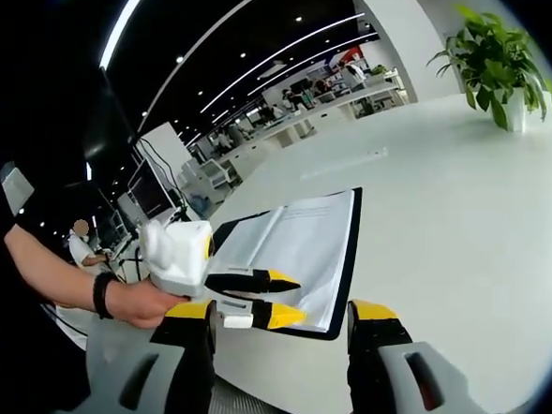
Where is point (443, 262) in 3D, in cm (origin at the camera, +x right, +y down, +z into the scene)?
(20.2, 6.4, 16.7)

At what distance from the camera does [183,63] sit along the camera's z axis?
2.369 metres

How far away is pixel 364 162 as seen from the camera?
49.3cm

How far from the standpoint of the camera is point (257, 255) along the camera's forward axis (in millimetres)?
386

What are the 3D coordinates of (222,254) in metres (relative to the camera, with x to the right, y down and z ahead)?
(-0.140, 0.123, 0.494)

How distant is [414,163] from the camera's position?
36.0 cm

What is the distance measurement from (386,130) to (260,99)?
216.98 inches

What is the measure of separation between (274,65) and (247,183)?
226.99 inches

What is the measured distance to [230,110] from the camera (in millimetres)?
5201

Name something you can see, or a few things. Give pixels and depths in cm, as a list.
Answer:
- folder (350, 260): 26.2 cm

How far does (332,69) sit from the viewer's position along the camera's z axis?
4046 mm

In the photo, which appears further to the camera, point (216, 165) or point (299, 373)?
point (216, 165)

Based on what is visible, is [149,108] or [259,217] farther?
[149,108]

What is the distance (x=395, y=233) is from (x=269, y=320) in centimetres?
21.3

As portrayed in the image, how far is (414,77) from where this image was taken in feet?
5.376

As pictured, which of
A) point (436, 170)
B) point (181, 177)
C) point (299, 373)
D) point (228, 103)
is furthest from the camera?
point (228, 103)

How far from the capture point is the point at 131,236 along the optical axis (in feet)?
4.050

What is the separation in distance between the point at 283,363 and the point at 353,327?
0.169 m
